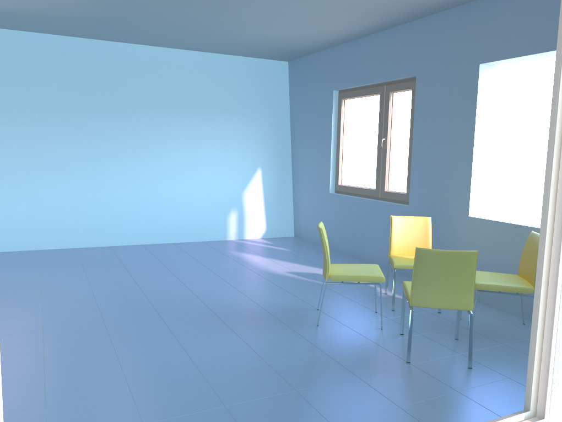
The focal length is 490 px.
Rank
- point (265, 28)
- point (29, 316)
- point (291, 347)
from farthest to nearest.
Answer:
1. point (265, 28)
2. point (29, 316)
3. point (291, 347)

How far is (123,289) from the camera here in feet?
13.9

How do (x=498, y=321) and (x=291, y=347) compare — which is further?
(x=498, y=321)

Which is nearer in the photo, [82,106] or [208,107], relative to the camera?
[82,106]

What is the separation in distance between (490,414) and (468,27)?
3.13 metres

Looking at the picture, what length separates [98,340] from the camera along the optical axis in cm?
313

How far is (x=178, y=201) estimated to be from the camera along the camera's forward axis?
6329 mm

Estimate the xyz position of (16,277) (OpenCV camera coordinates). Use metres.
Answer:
(-2.45, 0.62, 4.54)

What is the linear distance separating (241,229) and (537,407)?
6021 mm

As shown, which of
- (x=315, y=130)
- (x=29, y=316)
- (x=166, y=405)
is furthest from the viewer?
(x=315, y=130)

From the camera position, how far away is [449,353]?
3058 millimetres

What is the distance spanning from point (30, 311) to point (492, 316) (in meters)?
3.50

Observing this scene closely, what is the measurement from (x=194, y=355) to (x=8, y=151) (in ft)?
12.9

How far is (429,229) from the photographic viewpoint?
4157 millimetres

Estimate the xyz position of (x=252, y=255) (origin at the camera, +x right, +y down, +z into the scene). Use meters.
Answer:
(-0.34, 0.52, 5.76)

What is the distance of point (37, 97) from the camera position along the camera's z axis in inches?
221

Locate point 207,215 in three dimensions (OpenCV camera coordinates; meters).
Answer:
(-0.98, 0.07, 6.51)

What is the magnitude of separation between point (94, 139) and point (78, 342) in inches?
134

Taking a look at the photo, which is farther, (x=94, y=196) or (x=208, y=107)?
(x=208, y=107)

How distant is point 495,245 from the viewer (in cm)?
395

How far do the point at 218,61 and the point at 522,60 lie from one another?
156 inches

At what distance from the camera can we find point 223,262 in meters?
5.36

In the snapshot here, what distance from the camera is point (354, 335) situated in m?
3.32
